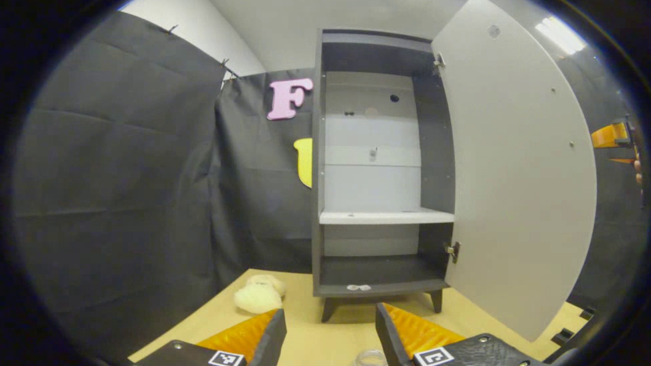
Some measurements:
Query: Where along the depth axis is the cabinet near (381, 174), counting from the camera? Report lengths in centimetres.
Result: 78.2 centimetres.
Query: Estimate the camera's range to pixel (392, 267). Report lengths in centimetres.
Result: 62.6 centimetres.
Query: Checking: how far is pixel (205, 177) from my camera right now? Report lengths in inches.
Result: 42.3 inches.
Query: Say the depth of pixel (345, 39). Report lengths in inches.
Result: 21.3 inches.
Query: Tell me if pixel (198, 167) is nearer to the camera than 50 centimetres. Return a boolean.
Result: False
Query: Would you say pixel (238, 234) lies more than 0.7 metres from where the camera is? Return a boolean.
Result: True
